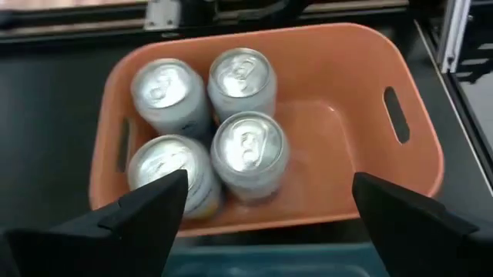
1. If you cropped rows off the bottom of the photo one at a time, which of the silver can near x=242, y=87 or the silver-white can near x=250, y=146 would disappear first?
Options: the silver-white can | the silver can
the silver-white can
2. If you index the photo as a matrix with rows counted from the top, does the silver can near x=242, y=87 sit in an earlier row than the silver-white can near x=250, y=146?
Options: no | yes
yes
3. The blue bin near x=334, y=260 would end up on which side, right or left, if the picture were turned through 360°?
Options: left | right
right
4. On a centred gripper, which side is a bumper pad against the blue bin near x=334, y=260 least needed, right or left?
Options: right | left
left
